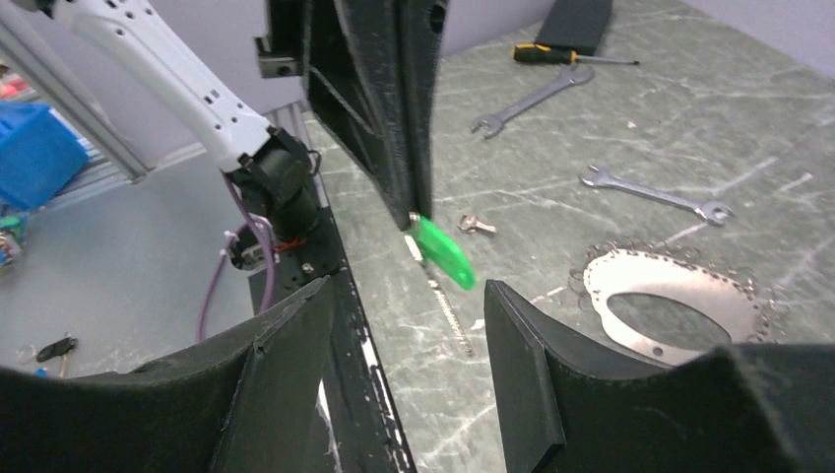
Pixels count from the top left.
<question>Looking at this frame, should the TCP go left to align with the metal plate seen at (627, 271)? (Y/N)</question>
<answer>N</answer>
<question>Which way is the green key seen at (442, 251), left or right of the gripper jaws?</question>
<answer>To bring the tool in line with the green key seen at (442, 251), nudge it right.</answer>
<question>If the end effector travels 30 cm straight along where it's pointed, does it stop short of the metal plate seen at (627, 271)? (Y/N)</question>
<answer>N</answer>
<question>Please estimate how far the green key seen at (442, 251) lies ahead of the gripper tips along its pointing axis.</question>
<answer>To be level with the green key seen at (442, 251), the gripper must still advance 2 cm.</answer>
